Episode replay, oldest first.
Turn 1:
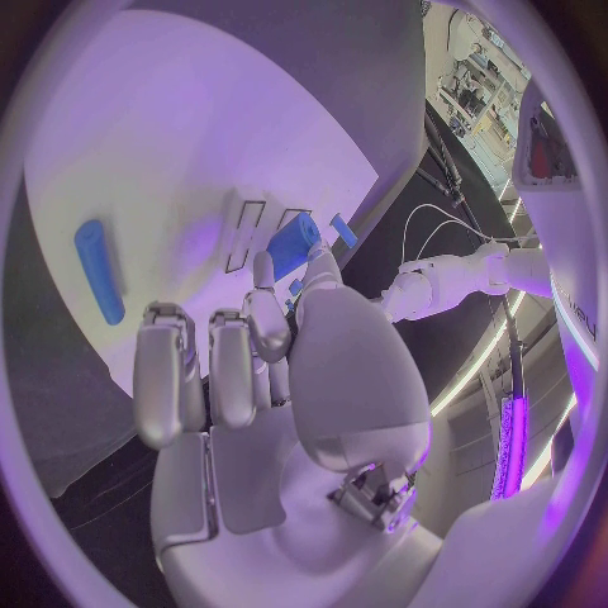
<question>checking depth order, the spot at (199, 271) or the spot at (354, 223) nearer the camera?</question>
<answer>the spot at (199, 271)</answer>
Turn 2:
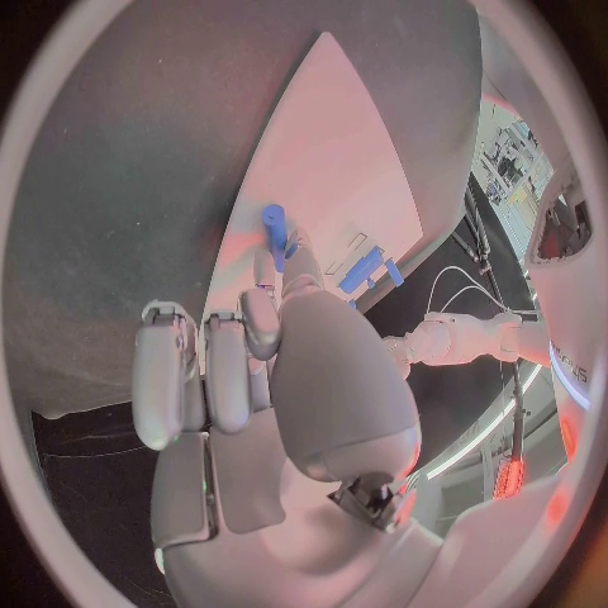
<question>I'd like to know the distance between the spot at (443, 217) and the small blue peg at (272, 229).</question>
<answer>43.0 centimetres</answer>
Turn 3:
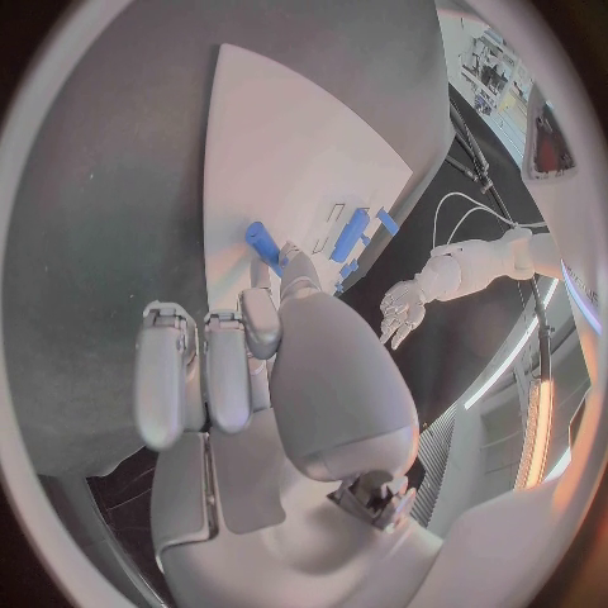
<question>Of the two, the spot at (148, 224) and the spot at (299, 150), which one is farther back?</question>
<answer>the spot at (299, 150)</answer>
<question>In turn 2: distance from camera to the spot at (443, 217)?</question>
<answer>29.8 centimetres</answer>
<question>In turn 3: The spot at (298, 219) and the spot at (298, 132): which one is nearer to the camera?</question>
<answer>the spot at (298, 132)</answer>
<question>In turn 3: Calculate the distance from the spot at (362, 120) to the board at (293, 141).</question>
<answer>7.0 centimetres</answer>
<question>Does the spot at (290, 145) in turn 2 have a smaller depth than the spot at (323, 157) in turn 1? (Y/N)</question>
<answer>Y</answer>
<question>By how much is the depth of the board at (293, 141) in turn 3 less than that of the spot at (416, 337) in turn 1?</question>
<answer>68.5 centimetres</answer>
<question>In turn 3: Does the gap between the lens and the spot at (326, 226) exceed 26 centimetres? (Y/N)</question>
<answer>N</answer>
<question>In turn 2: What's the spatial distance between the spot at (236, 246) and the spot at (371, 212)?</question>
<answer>13.1 centimetres</answer>
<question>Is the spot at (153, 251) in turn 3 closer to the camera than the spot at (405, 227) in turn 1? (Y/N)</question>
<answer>Y</answer>
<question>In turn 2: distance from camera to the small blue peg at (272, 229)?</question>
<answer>10.3 centimetres</answer>
